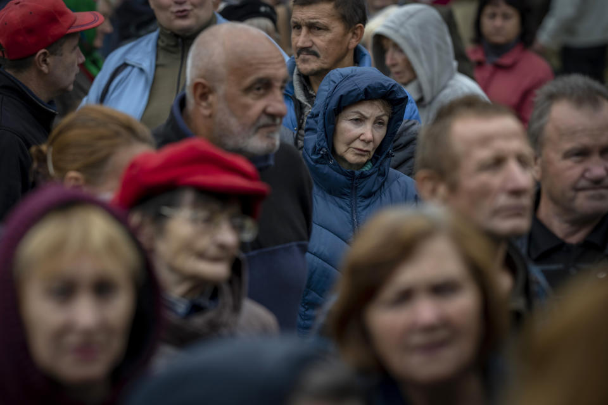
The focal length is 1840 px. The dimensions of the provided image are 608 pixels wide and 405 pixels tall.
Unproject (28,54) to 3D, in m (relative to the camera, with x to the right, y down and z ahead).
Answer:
(-1.50, -0.81, 10.05)

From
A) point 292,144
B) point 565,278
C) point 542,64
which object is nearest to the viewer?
point 565,278

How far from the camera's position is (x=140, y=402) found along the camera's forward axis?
13.0 feet

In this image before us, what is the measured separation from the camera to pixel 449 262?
487cm

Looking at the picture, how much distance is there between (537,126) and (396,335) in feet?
10.1

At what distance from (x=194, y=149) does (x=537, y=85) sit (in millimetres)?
10616

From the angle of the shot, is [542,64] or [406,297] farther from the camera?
[542,64]

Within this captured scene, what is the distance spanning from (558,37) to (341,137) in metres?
9.52

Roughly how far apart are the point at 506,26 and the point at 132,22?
371 centimetres

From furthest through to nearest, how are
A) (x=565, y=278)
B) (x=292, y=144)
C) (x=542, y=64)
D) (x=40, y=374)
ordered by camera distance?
1. (x=542, y=64)
2. (x=292, y=144)
3. (x=565, y=278)
4. (x=40, y=374)

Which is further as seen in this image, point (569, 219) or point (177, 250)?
point (569, 219)

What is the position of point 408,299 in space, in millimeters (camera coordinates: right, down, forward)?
(277, 257, 4863)

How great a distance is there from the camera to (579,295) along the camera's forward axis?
397 centimetres

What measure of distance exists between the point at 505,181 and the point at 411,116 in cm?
541

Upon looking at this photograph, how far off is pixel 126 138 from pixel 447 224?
2.00m

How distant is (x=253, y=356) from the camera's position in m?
3.95

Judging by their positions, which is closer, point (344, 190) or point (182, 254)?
point (182, 254)

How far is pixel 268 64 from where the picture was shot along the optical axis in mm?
7594

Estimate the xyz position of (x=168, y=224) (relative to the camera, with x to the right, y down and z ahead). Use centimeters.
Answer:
(-41, 7, 560)

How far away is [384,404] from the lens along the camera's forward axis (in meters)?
5.02

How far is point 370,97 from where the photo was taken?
10.0 metres

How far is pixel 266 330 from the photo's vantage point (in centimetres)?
598

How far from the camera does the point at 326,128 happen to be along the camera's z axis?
9969 millimetres
